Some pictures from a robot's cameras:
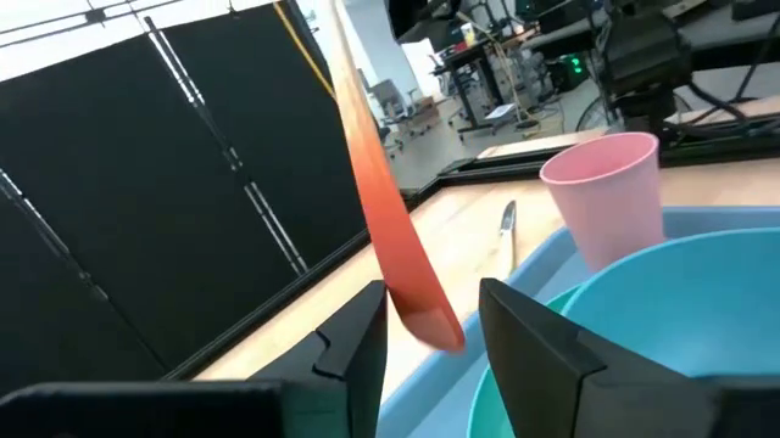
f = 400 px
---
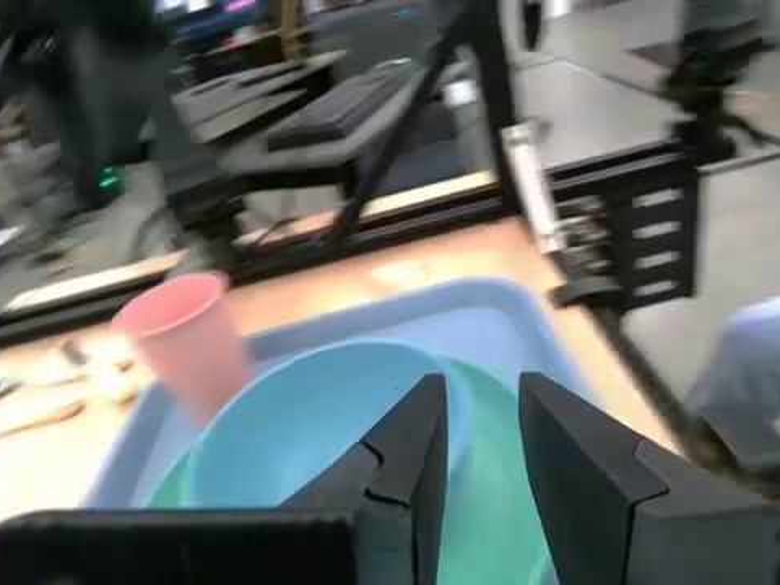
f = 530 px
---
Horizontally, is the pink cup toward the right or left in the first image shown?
right
